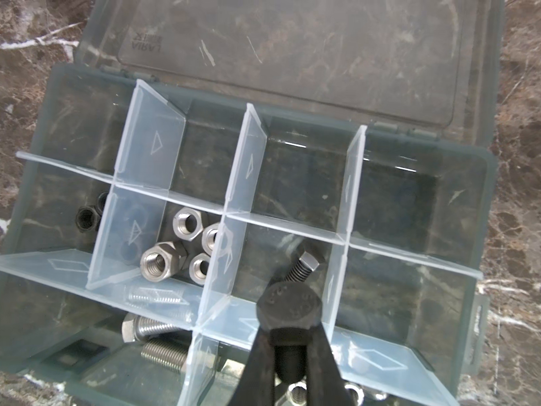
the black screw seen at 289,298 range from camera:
0.086 m
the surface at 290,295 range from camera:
0.087 m
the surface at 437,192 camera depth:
0.163 m
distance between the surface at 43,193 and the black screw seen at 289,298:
0.202 m
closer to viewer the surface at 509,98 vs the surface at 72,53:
The surface at 509,98
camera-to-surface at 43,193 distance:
0.183 m
